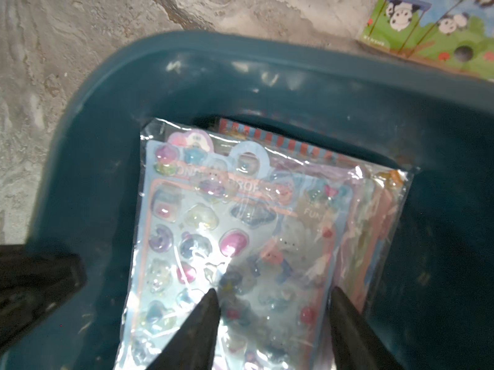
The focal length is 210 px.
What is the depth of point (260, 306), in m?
0.093
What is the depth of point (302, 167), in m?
0.085
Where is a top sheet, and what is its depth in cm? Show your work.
Location: (235, 231)
Edge pixels: (136, 246), (333, 272)
Size in the image = √((333 − 136)² + (272 − 246)²) = 199 px
True size ≈ 9.0 cm
Depth = focal length × true size ÷ size in the image = 210 × 9.0 ÷ 199 = 9.5 cm
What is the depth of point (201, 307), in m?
0.080
